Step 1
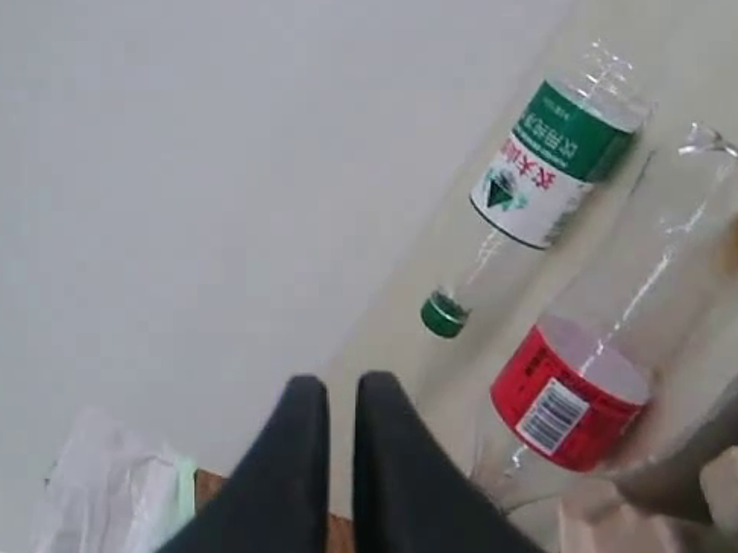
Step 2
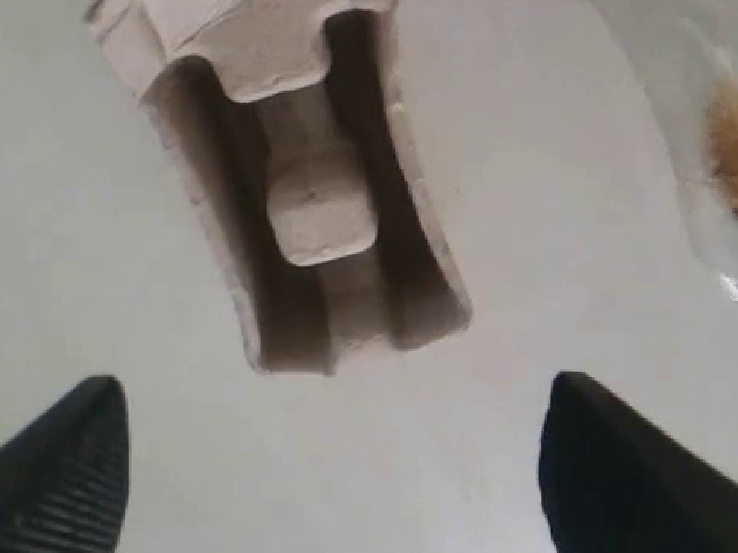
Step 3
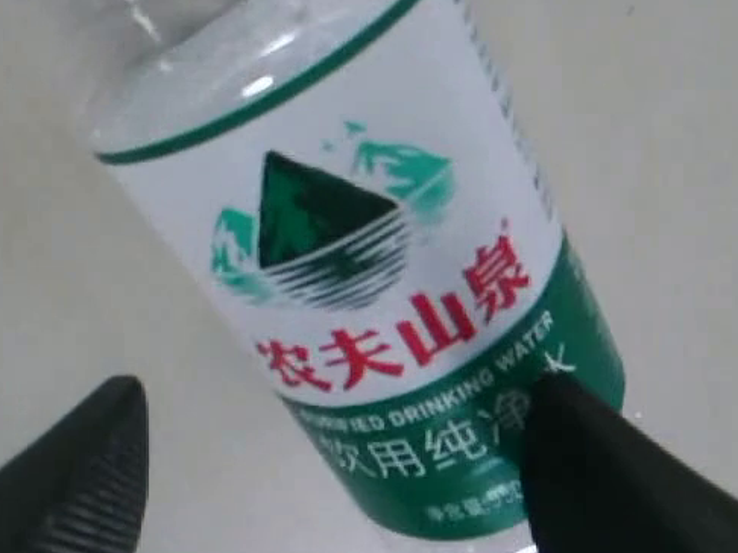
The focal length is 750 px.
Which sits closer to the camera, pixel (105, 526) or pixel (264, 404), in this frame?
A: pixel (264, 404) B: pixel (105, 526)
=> B
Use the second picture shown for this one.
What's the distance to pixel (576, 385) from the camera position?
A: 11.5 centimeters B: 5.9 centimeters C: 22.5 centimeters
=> A
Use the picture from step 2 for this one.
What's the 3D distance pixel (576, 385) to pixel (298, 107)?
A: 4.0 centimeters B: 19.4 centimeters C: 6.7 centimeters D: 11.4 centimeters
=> D
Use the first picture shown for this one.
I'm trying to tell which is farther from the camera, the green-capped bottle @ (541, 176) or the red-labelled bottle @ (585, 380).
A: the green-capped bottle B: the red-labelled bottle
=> A
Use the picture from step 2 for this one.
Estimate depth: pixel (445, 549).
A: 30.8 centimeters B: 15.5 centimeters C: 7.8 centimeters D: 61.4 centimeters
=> A
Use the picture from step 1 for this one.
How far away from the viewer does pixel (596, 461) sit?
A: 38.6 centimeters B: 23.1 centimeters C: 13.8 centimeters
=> A
